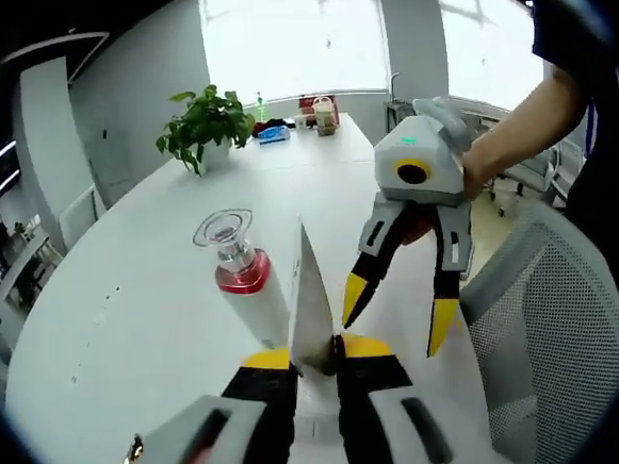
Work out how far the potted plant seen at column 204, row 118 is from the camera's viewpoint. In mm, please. roughly 640 millimeters
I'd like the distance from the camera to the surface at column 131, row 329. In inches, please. roughly 10.0 inches
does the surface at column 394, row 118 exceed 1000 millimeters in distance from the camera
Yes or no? yes
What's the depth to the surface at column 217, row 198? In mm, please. roughly 573 millimeters
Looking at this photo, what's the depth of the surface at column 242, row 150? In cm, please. roughly 96.8 centimeters
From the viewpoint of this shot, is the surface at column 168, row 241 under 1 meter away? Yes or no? yes
